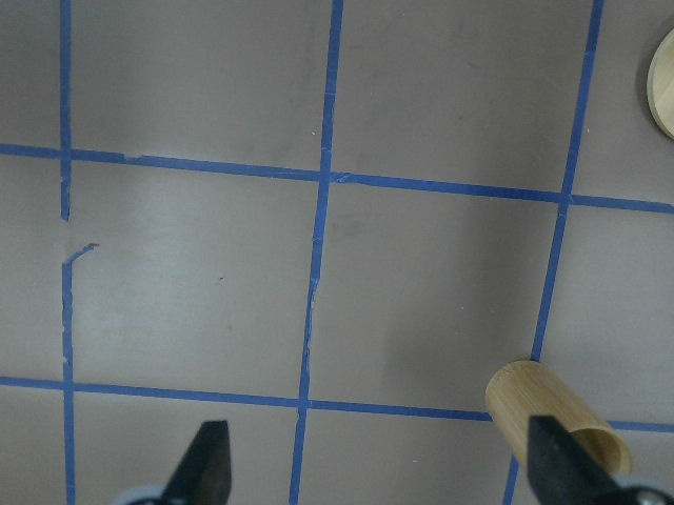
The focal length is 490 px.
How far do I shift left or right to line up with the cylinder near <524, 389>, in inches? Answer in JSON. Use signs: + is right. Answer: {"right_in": 6.4}
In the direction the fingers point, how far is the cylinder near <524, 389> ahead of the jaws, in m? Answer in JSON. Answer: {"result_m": 0.295}
